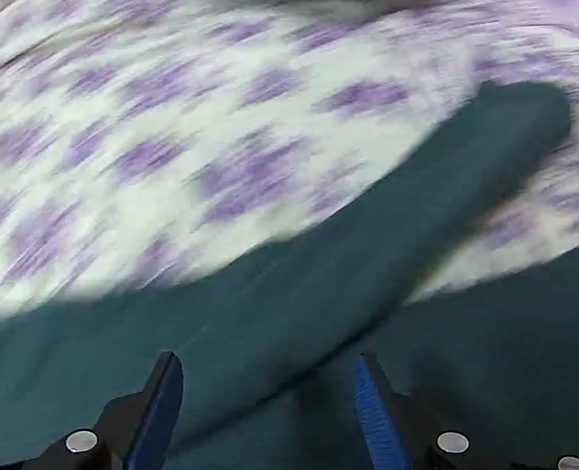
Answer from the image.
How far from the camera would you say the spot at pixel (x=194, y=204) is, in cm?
It's 23.7 cm away.
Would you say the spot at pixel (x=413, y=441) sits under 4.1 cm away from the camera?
Nope.
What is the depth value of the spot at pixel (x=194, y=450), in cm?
The camera is 15.0 cm from the spot at pixel (x=194, y=450).
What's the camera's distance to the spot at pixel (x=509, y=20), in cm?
I'd say 28.7 cm.
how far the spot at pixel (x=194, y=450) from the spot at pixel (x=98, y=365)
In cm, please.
I get 7.0 cm.
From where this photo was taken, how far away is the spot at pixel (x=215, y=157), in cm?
The spot at pixel (x=215, y=157) sits about 25.6 cm away.
